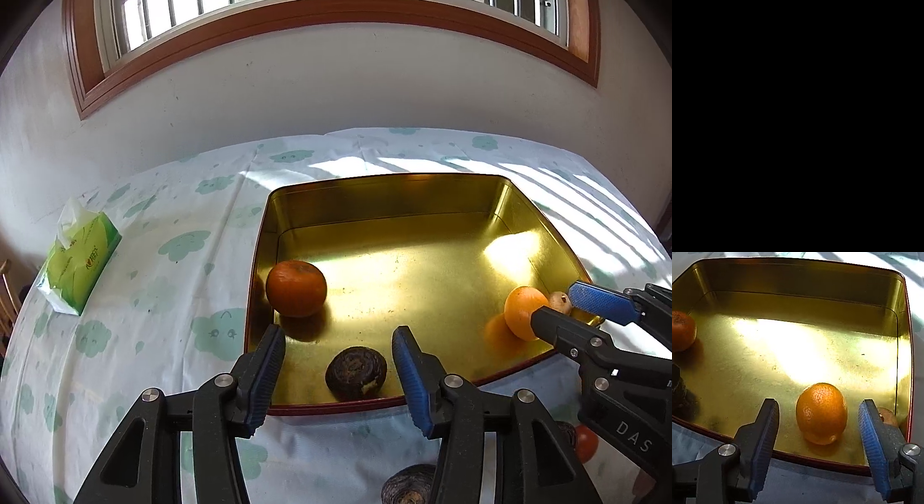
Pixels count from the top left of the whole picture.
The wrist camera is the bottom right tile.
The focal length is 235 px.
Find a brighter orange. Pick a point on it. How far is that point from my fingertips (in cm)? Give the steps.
Where the fingertips would meet: at (819, 409), depth ~ 12.9 cm
Brighter orange: at (821, 413), depth ~ 13.7 cm
Ahead = object depth - fingertip depth = 13.7 - 12.9 = 0.8 cm
Right of the fingertips ~ 0.1 cm
Down from the fingertips ~ 0.4 cm
Distance = sqrt(ahead**2 + right**2 + down**2) = sqrt(0.8**2 + 0.1**2 + 0.4**2) = 0.9 cm
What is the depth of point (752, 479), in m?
0.07
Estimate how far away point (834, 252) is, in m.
0.33
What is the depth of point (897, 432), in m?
0.09
